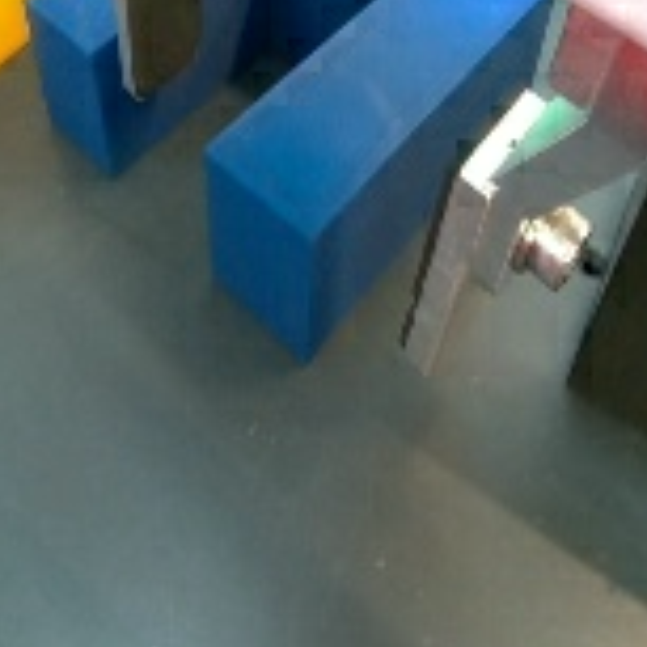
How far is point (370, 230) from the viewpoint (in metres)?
0.147

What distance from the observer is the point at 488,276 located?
0.121 m

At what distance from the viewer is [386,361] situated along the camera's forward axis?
15.1 centimetres

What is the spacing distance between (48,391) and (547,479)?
0.348ft

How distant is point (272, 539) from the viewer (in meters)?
0.129

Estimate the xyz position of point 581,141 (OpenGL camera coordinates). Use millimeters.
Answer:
(37, 20, -100)

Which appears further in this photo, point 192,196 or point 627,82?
point 192,196

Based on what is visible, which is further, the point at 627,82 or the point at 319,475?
the point at 319,475

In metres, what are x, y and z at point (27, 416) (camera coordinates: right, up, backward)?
(-0.064, -0.015, -0.137)

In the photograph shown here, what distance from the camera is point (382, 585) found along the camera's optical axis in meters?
0.126

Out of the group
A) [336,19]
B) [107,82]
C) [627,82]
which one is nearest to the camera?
[627,82]

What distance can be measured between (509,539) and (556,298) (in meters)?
0.051

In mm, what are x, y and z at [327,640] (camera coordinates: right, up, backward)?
(1, -43, -120)

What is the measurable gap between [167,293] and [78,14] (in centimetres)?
5.9

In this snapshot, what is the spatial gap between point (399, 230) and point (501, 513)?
0.054m

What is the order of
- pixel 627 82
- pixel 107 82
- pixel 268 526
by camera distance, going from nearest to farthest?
pixel 627 82, pixel 268 526, pixel 107 82

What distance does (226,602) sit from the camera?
0.121 metres

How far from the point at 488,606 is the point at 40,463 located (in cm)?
9.1

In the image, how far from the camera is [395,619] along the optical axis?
0.404ft

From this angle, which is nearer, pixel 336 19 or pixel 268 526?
pixel 268 526

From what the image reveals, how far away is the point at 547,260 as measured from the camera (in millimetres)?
119

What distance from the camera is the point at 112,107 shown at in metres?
0.164

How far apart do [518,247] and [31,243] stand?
0.382 feet
